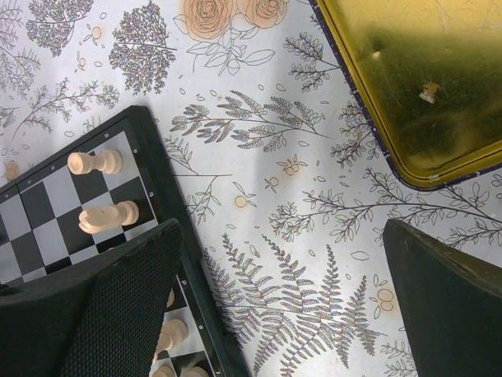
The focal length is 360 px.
(1) Relative to the gripper, how far over to the left or right is the tan pawn located at (106, 162)?
Solution: Left: 12.1 centimetres
(2) How far forward of the tool tip is the shiny gold rectangular tin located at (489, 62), along the tool axis?
Solution: 7.4 centimetres
(3) The gripper must shift which way to line up with the shiny gold rectangular tin, left or right?
Solution: Right
(4) How far apart are the fingertips and the board located at (21, 221)?
Solution: 26.5 centimetres
